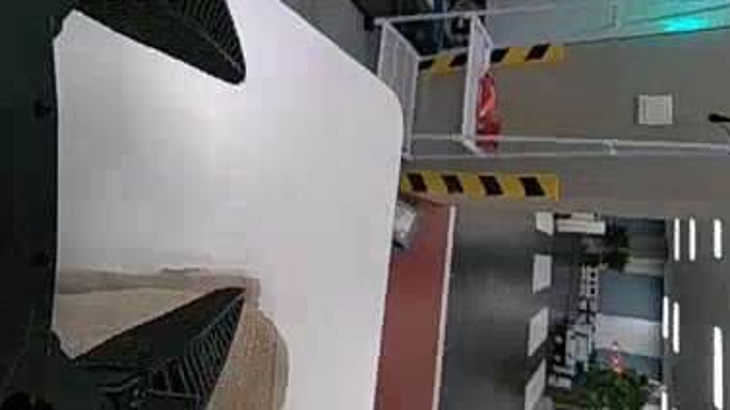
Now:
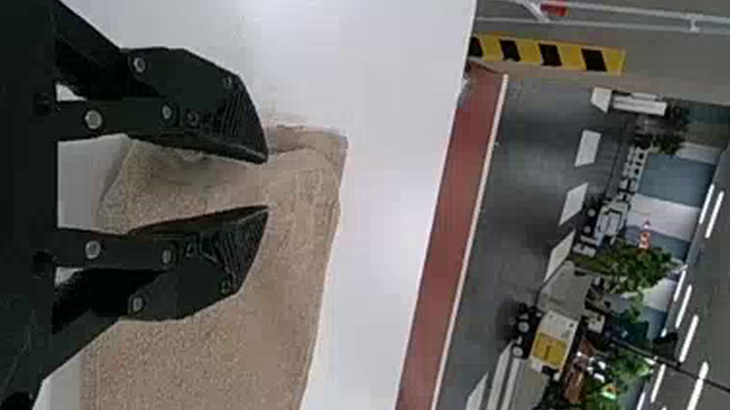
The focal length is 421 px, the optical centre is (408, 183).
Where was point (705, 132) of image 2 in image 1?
[645, 246]
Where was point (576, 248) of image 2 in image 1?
[550, 380]
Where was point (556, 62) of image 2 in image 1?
[498, 191]
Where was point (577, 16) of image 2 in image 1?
[510, 148]
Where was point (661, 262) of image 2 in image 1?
[639, 385]
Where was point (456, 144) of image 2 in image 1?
[410, 279]
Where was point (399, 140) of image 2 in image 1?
[325, 279]
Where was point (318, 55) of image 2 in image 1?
[208, 182]
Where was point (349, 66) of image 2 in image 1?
[252, 195]
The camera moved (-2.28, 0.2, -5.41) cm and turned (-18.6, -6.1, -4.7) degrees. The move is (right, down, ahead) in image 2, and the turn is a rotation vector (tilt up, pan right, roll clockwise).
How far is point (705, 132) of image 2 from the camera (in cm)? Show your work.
Match in image 1: (645, 246)
Lens distortion: small
Corrected for the turn = (645, 246) rotated by (18.6, 6.1, 4.7) degrees = (707, 130)
Disparity in x = 707 - 705 = 2 px, too small to triangulate
Estimated depth ≈ 1228.0 cm
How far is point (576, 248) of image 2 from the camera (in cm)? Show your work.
Match in image 1: (550, 380)
Lens distortion: small
Corrected for the turn = (550, 380) rotated by (18.6, 6.1, 4.7) degrees = (575, 247)
Disparity in x = 575 - 576 = -1 px, too small to triangulate
Estimated depth ≈ 861.0 cm
